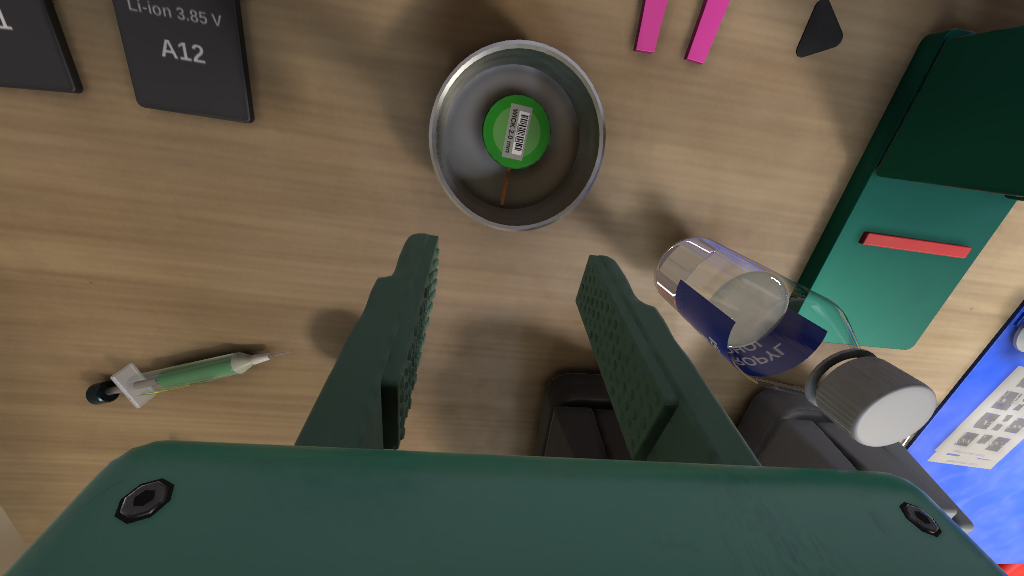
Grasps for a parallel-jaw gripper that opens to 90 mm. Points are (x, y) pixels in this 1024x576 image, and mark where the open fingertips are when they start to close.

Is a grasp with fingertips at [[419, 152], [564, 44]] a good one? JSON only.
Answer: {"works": true}

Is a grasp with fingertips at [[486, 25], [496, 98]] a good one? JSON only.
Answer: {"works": true}

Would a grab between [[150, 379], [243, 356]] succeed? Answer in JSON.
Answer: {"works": false, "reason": "too_narrow"}

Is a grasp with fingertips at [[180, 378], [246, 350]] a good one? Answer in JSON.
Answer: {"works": false, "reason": "too_narrow"}

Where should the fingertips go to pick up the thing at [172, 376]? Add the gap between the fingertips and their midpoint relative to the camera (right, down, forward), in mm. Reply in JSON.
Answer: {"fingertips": [[183, 344], [222, 388]], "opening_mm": 39, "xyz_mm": [-208, 53, 243]}

